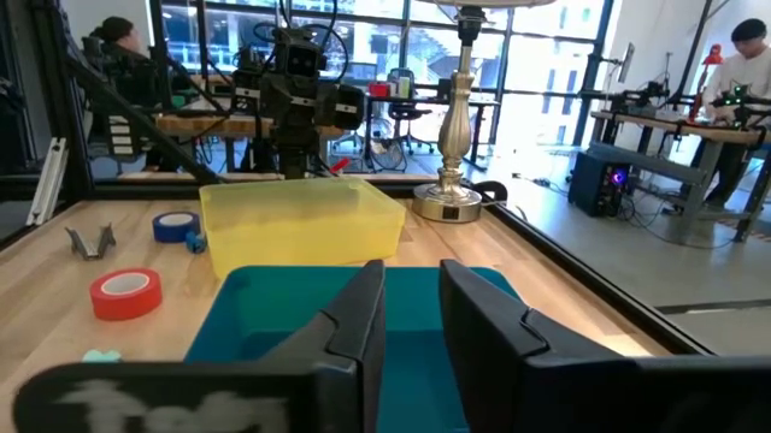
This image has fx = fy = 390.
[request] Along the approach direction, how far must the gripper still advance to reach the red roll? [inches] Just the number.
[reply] 9.0
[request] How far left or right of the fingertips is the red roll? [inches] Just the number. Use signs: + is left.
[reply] 10.3
